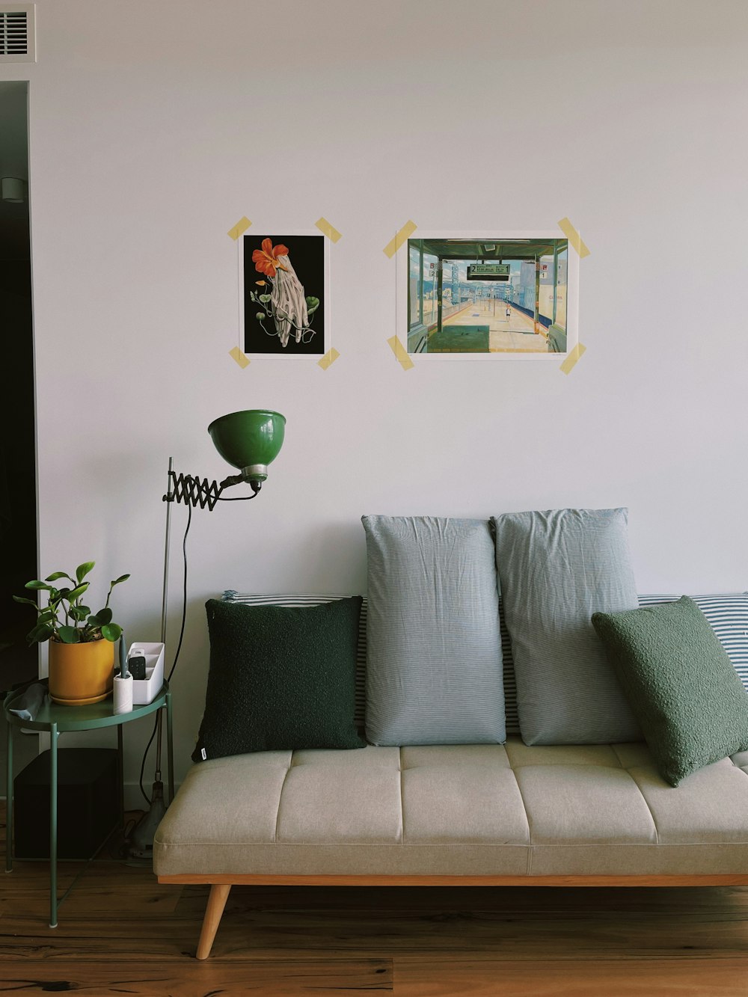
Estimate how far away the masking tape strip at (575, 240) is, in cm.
252.9
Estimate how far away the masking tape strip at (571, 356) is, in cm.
256.4
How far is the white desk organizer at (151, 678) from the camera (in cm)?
226.5
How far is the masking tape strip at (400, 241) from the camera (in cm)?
251.4
